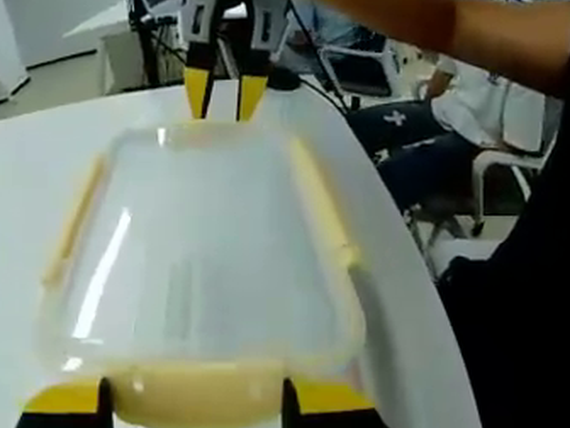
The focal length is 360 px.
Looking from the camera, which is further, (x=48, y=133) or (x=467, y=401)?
(x=48, y=133)

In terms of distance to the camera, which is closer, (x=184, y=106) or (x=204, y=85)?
(x=204, y=85)

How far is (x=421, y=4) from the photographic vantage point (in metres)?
0.341

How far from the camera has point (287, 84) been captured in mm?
688

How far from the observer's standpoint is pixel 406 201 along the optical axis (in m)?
0.958

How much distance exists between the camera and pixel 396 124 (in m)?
1.093

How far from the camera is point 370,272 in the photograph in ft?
1.134

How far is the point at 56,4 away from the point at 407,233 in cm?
508.1

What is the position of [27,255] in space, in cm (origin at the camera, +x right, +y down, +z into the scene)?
(-29.9, 5.1, 34.1)

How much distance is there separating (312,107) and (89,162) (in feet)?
1.296

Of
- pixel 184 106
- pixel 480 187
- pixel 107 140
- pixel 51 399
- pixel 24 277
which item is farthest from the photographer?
pixel 480 187

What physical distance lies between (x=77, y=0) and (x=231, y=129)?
4.904 metres

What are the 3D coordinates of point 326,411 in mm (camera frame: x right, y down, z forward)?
(15, 55, 90)

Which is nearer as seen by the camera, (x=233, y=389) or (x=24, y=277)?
(x=233, y=389)

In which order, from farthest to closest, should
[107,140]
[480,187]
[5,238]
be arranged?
1. [480,187]
2. [107,140]
3. [5,238]

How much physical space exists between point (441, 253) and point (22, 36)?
5.350m

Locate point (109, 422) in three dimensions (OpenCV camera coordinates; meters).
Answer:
(-0.046, 0.060, 0.080)

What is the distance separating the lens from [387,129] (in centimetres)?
108.8

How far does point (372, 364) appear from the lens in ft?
0.890

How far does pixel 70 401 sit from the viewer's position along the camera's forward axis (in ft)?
0.257

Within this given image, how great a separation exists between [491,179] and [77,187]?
1.030m

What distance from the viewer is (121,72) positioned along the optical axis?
2.264 metres

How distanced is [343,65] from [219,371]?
1700 mm
